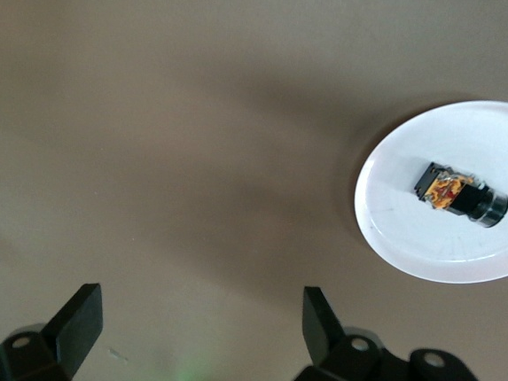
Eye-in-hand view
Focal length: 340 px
- required lateral move for the round white plate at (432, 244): Right
- remaining TCP advance to the round white plate: 0.177 meters
